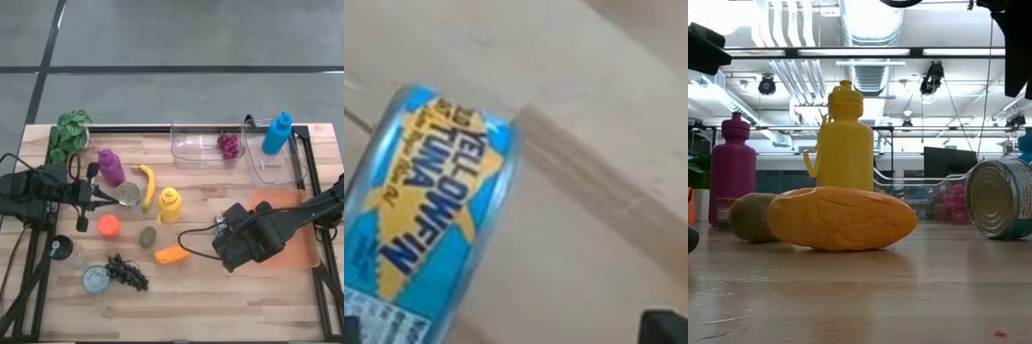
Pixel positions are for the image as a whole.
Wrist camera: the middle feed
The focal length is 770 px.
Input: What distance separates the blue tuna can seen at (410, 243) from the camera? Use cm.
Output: 17.1 centimetres
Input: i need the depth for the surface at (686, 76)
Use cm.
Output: 29.2 centimetres
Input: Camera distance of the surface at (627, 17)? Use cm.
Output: 29.1 centimetres
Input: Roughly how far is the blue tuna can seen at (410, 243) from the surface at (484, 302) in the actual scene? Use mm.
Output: 91 millimetres
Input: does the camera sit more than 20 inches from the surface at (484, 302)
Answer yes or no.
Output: No
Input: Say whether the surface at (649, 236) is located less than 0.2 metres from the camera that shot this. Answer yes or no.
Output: No
